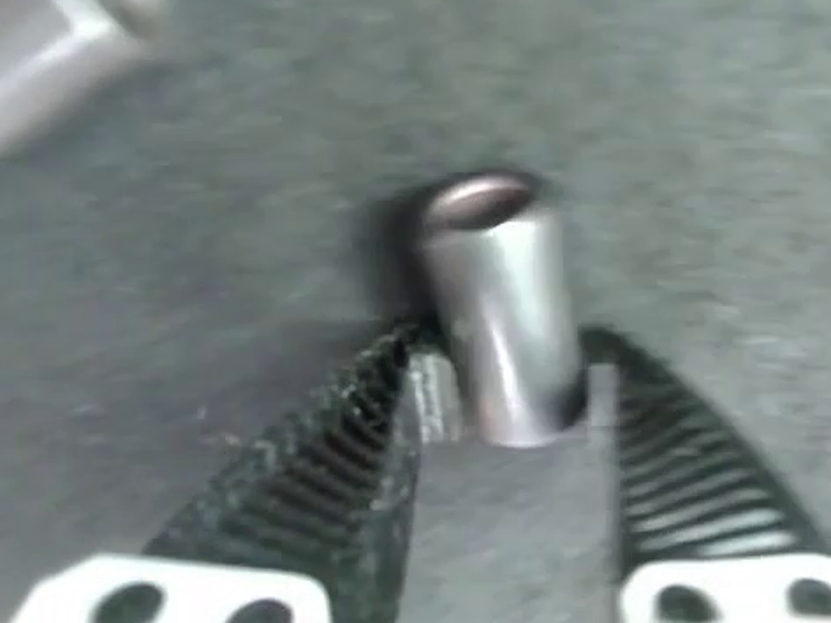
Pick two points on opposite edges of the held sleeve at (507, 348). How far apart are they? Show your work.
True size ≈ 4.1 cm
Endpoints: (477, 174), (525, 446)
Size in pixels = √((525 - 477)² + (446 - 174)²) = 276 px
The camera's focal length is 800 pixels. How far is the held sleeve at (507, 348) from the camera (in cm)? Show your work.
Depth = focal length · true size / size in pixels = 800 · 4.1 / 276 = 11.9 cm
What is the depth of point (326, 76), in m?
0.11
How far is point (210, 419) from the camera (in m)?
0.14
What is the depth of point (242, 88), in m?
0.11
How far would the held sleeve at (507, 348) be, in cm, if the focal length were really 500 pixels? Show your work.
Depth = focal length · true size / size in pixels = 500 · 4.1 / 276 = 7.4 cm
